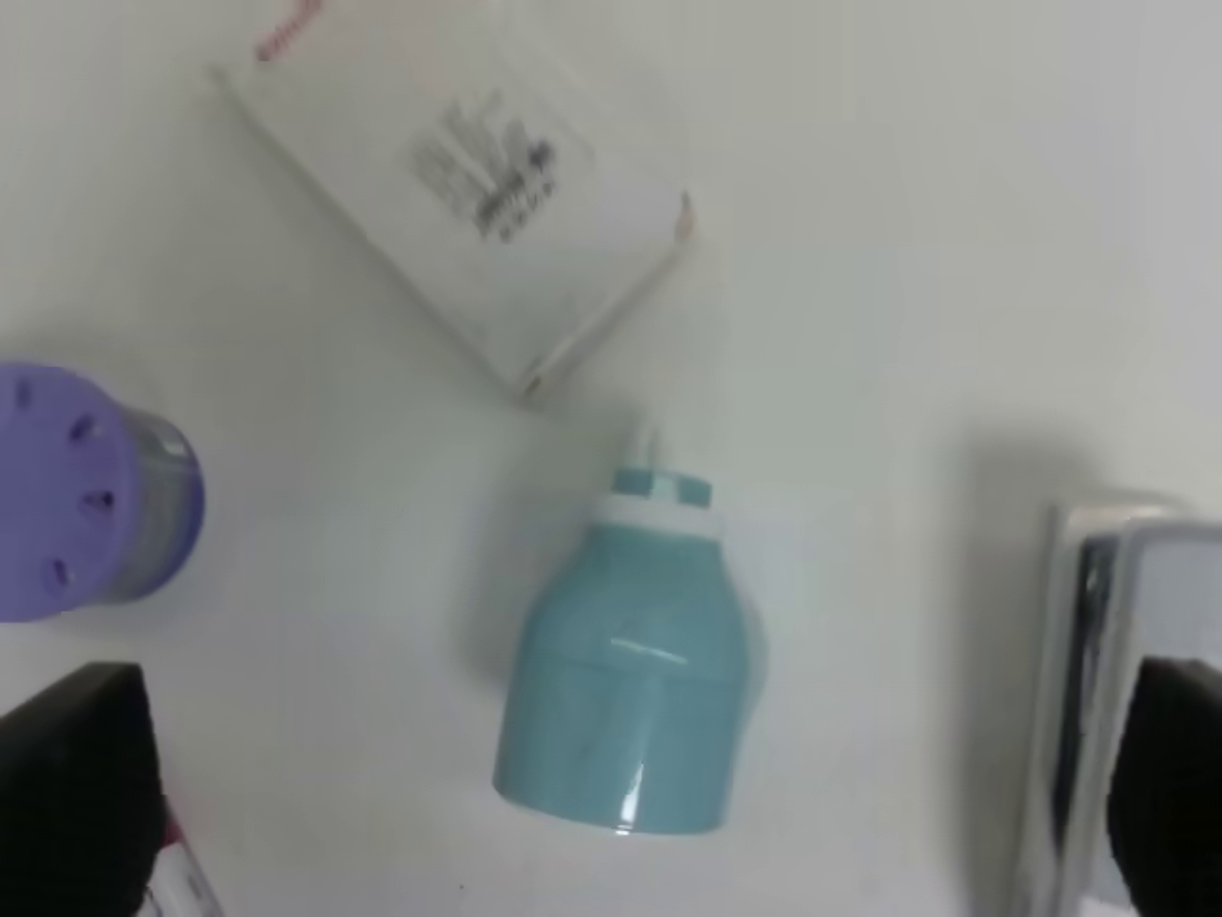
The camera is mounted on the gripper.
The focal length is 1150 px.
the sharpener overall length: 3.5 in
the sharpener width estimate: 2.2 in
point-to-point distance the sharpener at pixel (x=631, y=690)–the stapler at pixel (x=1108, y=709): 4.4 in
